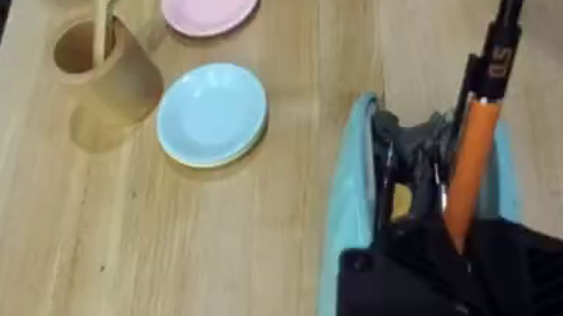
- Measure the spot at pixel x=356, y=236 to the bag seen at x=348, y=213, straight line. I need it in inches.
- About 0.5 inches
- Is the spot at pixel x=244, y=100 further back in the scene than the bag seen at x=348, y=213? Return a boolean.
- True
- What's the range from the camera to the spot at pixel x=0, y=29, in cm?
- About 178.5 centimeters
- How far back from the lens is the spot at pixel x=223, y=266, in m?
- About 0.352 meters
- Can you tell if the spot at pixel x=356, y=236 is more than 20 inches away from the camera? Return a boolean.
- False
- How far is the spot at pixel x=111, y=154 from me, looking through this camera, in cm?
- About 41.0 centimeters
